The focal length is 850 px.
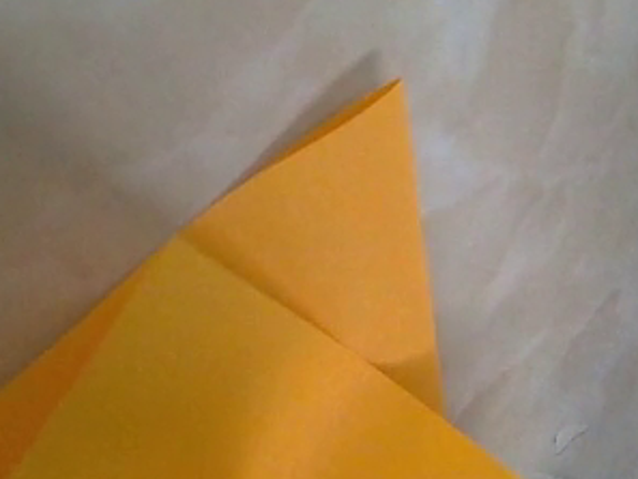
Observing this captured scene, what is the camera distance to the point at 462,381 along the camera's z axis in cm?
12.1

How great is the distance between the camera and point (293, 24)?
71 millimetres

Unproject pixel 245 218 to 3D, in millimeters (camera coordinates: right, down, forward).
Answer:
(-6, -2, 73)

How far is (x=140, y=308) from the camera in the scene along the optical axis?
0.219 feet

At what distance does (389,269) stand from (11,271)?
4.6cm

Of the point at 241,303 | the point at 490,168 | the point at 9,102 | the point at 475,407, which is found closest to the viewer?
the point at 9,102

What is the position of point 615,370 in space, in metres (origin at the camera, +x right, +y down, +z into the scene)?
(0.059, 0.026, 0.175)

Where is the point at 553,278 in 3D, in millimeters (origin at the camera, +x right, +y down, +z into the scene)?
(35, 6, 132)

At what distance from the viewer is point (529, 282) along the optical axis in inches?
4.99

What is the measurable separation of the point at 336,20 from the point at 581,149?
0.060 m

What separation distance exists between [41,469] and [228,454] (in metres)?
0.021

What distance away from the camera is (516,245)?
0.119 metres

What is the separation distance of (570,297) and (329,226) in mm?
71

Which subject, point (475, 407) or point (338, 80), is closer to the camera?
point (338, 80)

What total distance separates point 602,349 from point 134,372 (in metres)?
0.117

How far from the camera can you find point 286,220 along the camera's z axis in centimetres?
7.8

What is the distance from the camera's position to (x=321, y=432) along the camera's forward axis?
3.53 inches

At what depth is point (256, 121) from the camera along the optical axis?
7.1cm

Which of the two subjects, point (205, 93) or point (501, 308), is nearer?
point (205, 93)

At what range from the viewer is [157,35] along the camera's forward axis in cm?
6.1

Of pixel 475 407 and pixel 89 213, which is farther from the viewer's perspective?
pixel 475 407

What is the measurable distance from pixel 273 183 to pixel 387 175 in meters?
0.016

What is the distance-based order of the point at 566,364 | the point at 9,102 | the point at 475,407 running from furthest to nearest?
the point at 566,364, the point at 475,407, the point at 9,102
